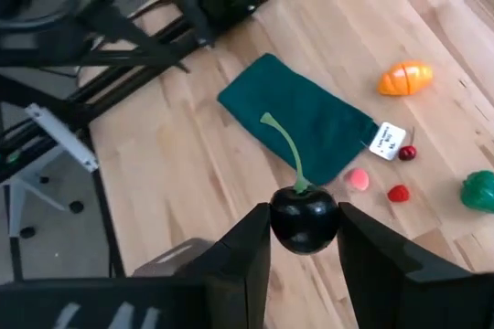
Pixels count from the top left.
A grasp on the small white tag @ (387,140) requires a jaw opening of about 3.6 centimetres.
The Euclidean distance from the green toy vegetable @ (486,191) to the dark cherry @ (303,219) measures 33.0 centimetres.
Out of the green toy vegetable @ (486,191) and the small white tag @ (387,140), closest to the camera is the green toy vegetable.
